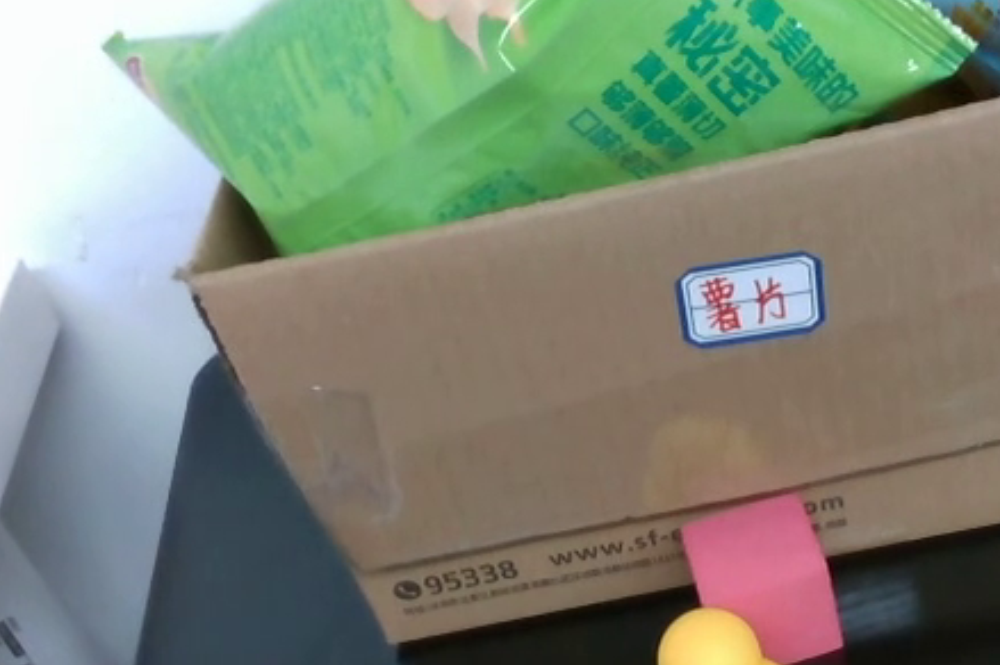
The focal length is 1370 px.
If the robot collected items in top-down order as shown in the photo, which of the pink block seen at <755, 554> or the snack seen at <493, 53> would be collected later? The pink block.
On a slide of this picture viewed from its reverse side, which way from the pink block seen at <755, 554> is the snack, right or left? Right.
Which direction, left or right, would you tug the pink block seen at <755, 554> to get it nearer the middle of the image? Left.
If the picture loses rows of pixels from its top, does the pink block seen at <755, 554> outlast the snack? Yes.
